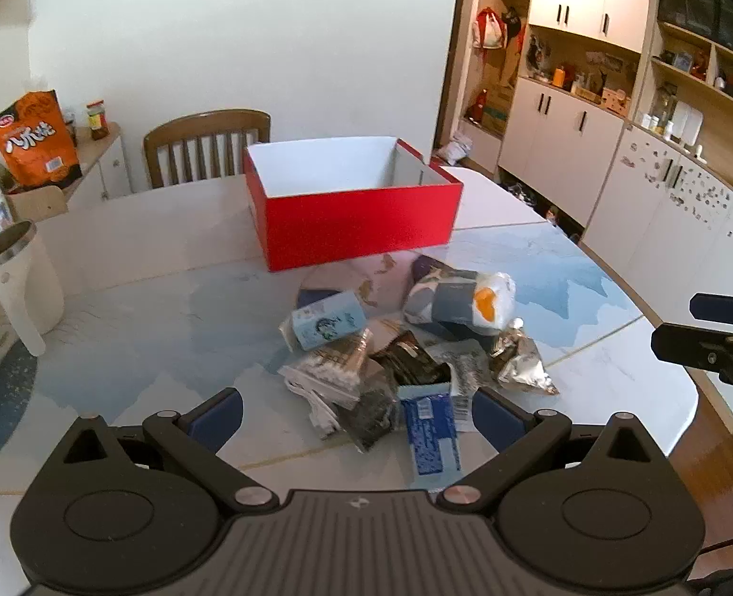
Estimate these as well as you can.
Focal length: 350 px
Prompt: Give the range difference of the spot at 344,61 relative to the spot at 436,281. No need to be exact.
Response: Roughly 727mm farther from the camera.

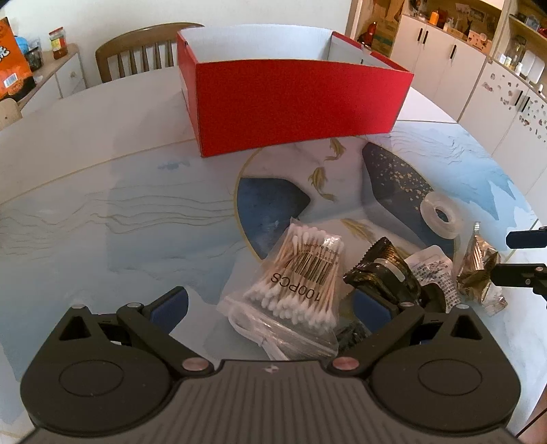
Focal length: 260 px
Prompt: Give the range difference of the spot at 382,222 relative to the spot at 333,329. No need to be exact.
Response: Roughly 89mm farther from the camera.

